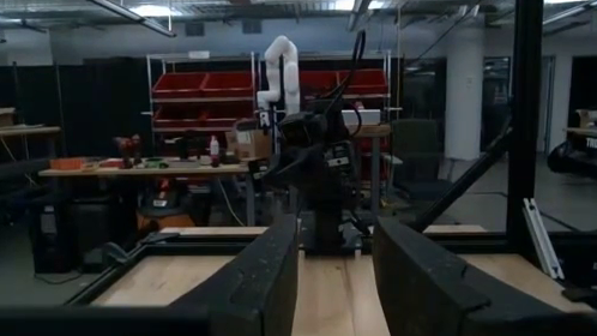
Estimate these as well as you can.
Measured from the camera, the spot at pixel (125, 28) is 499.7cm away.
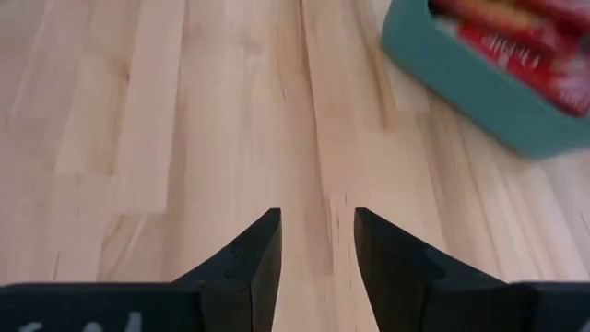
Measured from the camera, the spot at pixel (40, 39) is 29.2cm away.
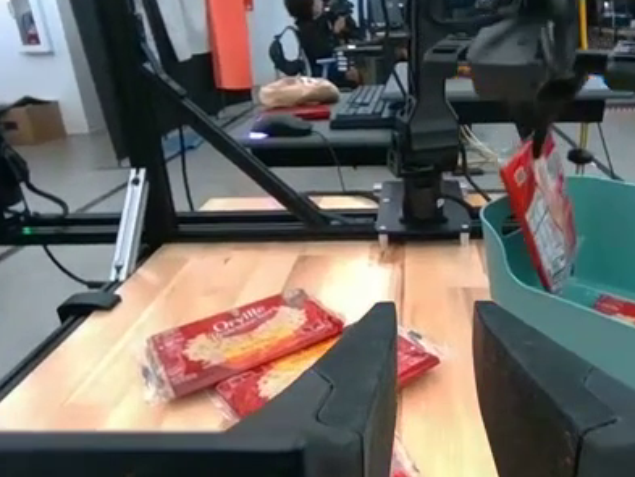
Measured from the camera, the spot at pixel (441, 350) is 47.3cm away.
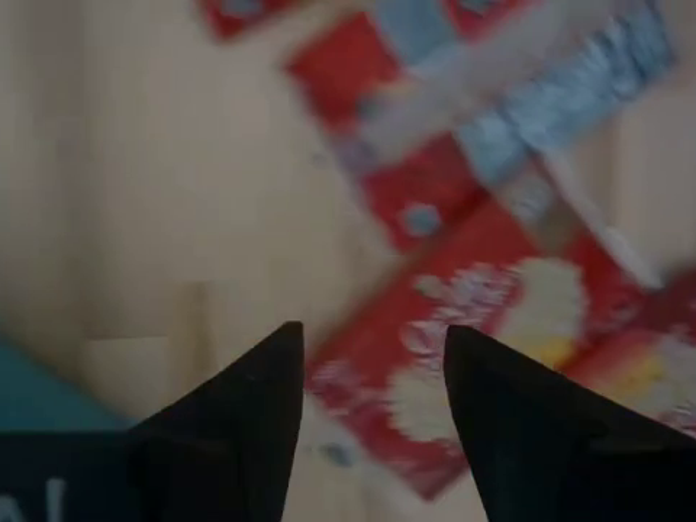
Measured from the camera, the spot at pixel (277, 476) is 7.8cm away.
